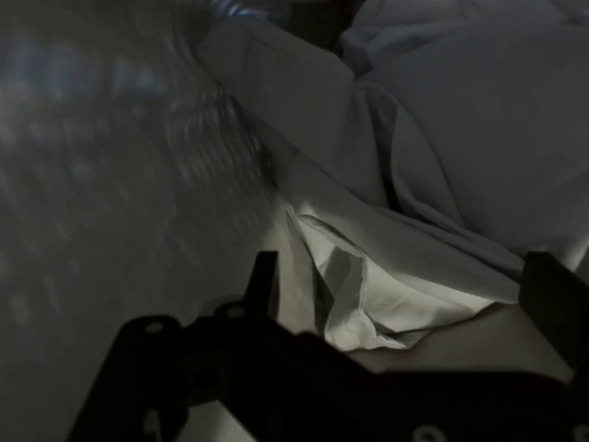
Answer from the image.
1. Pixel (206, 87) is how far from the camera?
Approximately 273 mm.
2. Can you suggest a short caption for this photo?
A dark gripper reaches toward crumpled pale fabric in dim light.
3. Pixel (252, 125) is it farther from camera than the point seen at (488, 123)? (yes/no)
Yes.
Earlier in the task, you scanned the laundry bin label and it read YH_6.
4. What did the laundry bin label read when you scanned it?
YH_6
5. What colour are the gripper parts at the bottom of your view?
They are black.
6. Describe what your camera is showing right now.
In a dimly lit scene, folded pale fabric lies beside a dull grey, slightly shiny surface, with black gripper parts in the foreground.
